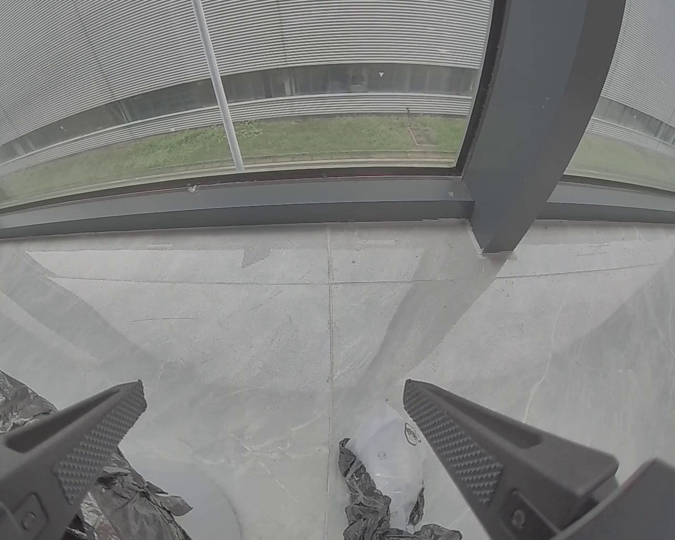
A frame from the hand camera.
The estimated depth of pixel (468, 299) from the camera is 0.40 metres.
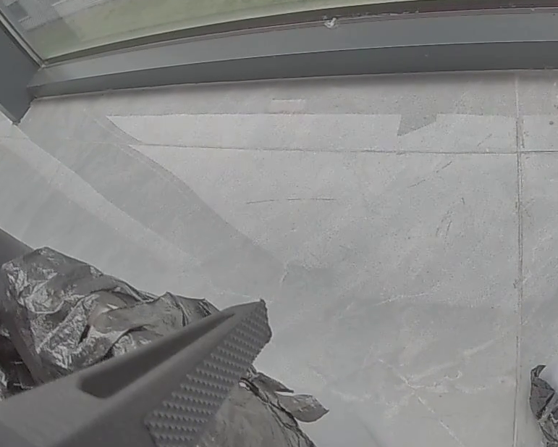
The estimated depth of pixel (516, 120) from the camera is 0.33 metres.
